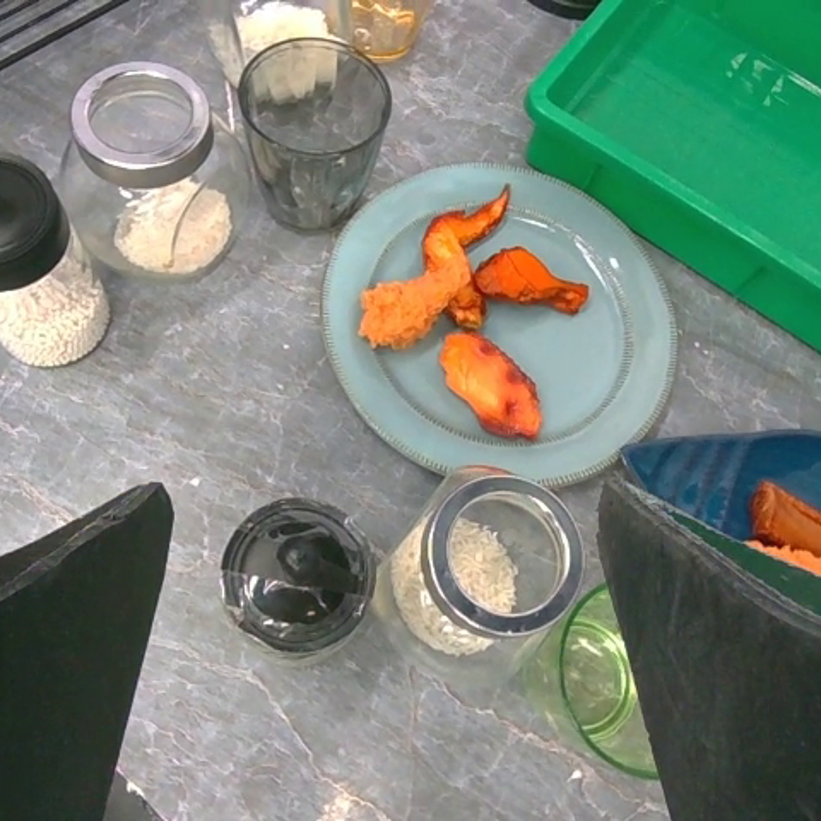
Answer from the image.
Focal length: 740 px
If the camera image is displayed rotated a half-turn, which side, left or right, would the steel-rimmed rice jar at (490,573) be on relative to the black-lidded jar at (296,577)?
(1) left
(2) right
1

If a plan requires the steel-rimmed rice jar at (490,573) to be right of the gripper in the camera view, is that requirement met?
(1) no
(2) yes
2

